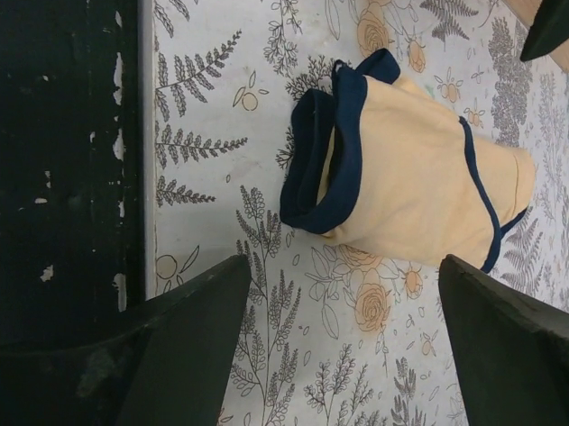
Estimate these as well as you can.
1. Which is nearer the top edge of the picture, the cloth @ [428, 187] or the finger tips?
The cloth @ [428, 187]
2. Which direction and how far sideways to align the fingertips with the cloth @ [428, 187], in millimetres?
Right 45 millimeters
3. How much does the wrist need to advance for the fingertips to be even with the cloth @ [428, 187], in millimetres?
61 millimeters
